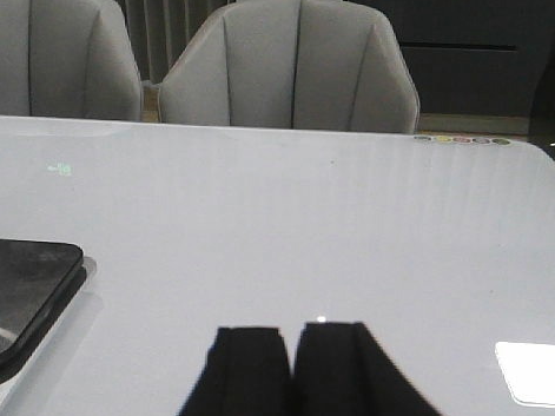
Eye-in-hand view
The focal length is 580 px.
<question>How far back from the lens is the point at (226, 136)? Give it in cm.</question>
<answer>About 85.0 cm.</answer>
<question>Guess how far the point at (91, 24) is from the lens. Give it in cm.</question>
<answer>About 112.5 cm.</answer>
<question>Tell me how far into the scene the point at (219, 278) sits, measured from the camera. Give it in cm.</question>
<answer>About 49.3 cm.</answer>
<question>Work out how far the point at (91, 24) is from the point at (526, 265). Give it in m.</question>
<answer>About 0.928 m.</answer>
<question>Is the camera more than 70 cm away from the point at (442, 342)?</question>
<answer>No.</answer>
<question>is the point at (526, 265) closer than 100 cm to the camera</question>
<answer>Yes.</answer>
